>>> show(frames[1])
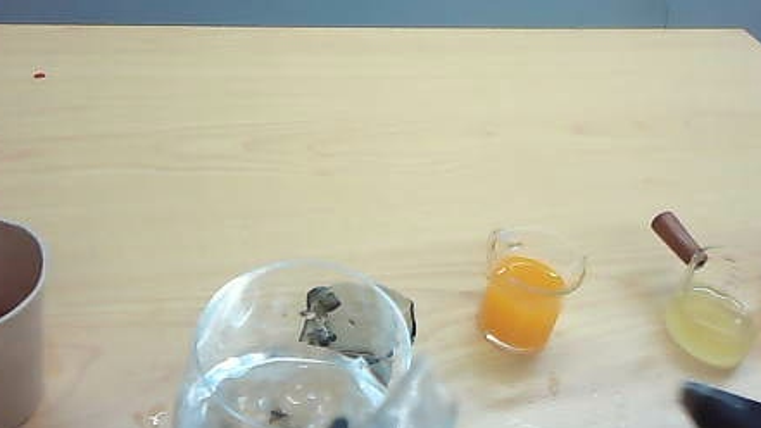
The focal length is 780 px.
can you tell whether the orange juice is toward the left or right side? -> Right.
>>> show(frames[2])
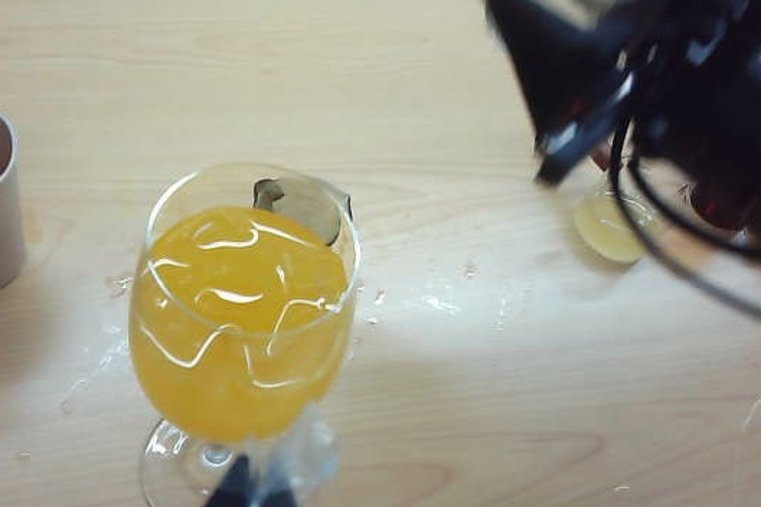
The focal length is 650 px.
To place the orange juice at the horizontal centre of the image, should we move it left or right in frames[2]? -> Right.
